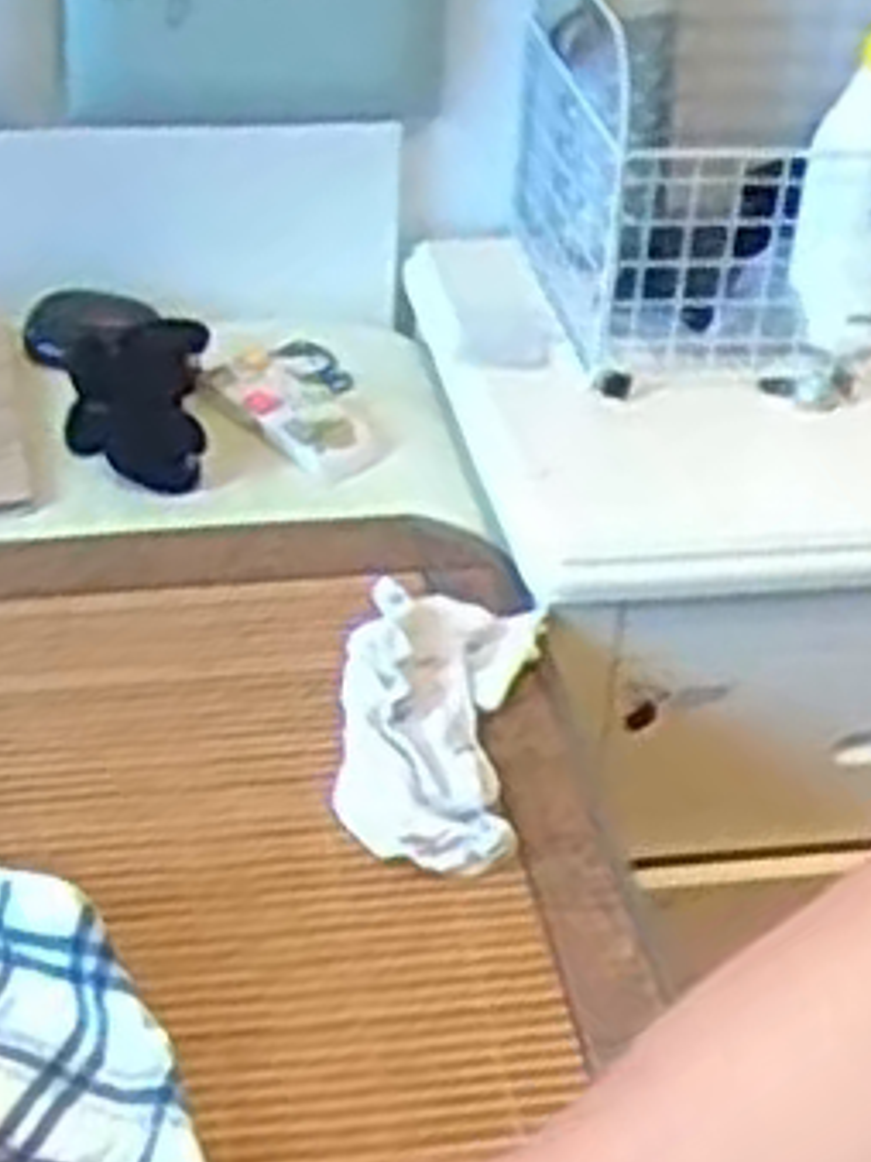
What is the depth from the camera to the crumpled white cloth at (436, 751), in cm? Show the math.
Edges: (449, 596), (413, 866)
True span across the view ≈ 13.7 cm
Span in pixels = √((449 - 413)² + (866 - 596)²) = 272 px
Focal length ≈ 1980 px
Distance from the camera = focal length × true span / span in pixels = 1980 × 13.7 / 272 = 99.7 cm
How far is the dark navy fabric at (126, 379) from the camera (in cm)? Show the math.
Edges: (127, 296), (128, 481)
True span across the view ≈ 11.9 cm
Span in pixels = √((128 - 127)² + (481 - 296)²) = 185 px
Distance from the camera = focal length × true span / span in pixels = 1980 × 11.9 / 185 = 127.4 cm
